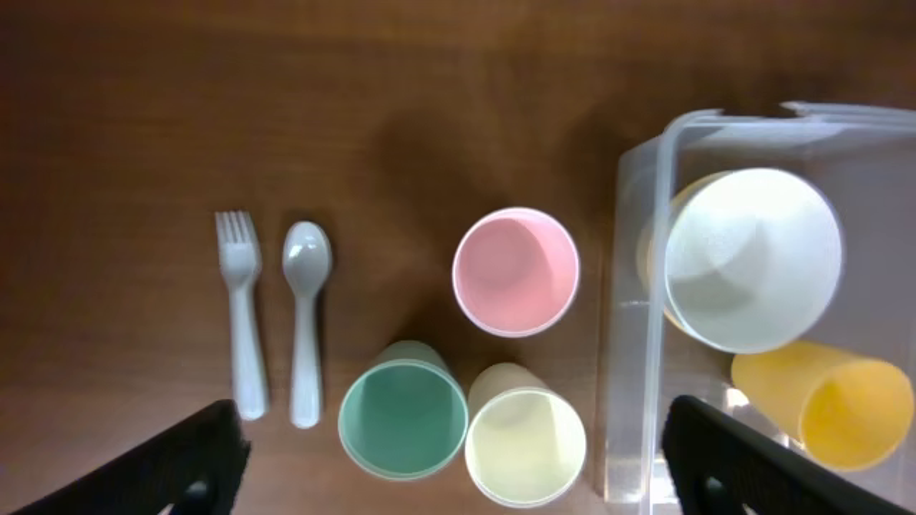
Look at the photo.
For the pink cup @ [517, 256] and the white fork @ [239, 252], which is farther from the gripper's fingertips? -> white fork
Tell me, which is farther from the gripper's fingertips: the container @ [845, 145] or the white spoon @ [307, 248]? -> container
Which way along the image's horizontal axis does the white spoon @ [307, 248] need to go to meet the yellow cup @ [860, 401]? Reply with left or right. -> right
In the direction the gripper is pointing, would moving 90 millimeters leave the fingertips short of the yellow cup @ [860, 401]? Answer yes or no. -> Yes.
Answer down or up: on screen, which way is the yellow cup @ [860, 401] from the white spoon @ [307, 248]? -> down
